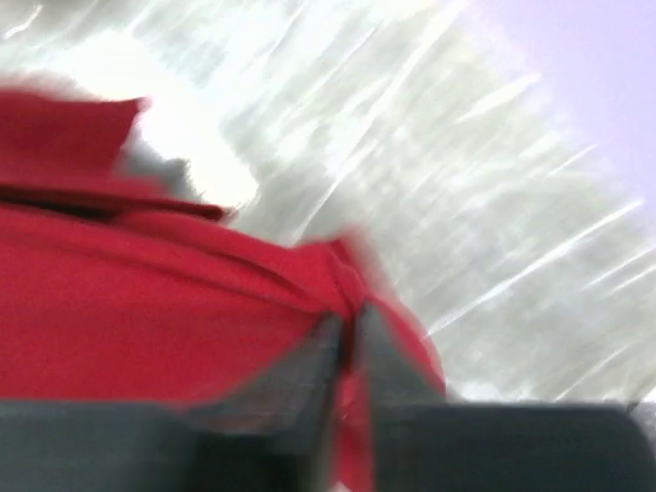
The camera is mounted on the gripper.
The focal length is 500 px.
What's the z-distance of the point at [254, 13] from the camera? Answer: Around 40.5 centimetres
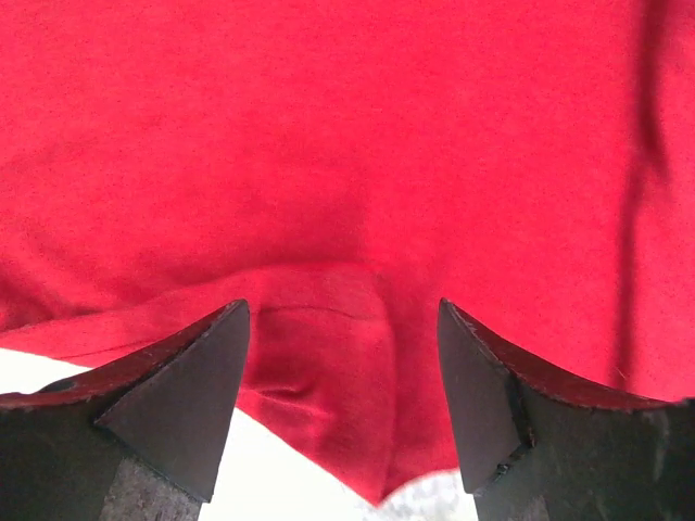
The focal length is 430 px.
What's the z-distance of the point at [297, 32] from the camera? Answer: Around 13.6 centimetres
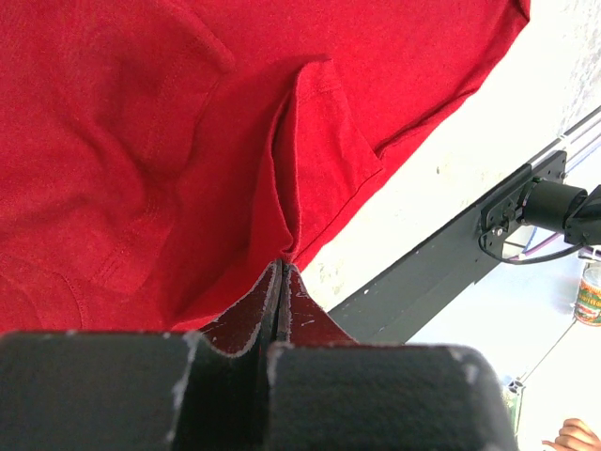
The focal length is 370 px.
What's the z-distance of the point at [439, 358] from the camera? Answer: Around 3.2 centimetres
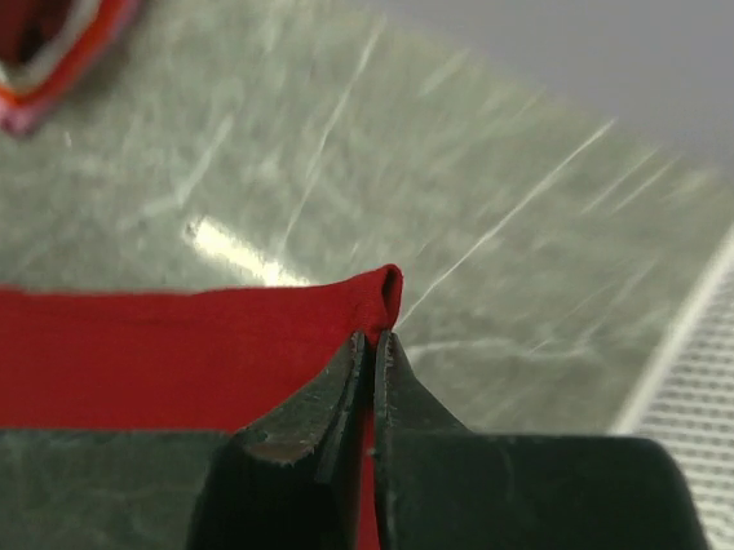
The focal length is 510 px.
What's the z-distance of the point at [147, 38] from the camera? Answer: Around 56.4 centimetres
